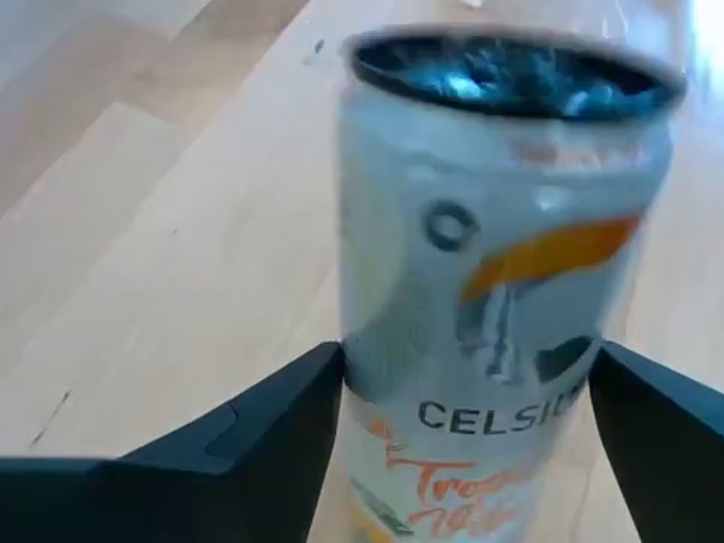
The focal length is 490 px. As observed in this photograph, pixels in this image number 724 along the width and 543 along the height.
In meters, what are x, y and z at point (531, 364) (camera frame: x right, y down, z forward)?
(0.030, 0.017, 0.084)

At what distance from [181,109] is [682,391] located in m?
0.26

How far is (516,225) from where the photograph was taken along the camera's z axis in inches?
2.83

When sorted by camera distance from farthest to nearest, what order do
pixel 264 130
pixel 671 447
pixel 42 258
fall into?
pixel 264 130 > pixel 42 258 > pixel 671 447

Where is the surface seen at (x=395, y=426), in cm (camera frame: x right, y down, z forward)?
(0.7, 3.1, 9.8)

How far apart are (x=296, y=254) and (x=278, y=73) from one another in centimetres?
11.4

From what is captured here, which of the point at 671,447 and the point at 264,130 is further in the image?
the point at 264,130

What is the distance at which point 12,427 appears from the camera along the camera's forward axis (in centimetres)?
20.1

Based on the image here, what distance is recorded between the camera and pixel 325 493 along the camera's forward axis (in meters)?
0.20

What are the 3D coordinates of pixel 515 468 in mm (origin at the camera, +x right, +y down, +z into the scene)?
(32, 41, 99)

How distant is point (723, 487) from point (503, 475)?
47 millimetres

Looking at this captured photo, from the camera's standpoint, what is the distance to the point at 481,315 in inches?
3.13

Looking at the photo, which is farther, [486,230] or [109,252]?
[109,252]

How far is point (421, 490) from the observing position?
10.4cm

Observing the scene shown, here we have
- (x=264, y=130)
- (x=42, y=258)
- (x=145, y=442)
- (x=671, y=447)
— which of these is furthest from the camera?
(x=264, y=130)

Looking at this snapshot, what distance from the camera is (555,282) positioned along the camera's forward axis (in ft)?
0.25

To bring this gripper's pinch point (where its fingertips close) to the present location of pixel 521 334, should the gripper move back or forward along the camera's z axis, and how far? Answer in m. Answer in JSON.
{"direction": "back", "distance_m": 0.027}

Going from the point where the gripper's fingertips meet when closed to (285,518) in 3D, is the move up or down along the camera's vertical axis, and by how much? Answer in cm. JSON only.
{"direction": "down", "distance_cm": 1.8}

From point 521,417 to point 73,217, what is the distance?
22.6 centimetres

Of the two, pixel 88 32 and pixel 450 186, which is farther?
pixel 88 32

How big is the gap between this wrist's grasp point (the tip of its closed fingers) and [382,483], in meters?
0.03

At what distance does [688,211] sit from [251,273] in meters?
0.24

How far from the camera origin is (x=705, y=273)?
0.24m

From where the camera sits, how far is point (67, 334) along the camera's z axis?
0.22 metres

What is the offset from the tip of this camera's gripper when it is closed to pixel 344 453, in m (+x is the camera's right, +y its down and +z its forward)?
(-0.028, 0.054, 0.093)

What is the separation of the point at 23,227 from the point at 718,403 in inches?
10.55

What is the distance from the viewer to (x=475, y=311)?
0.261ft
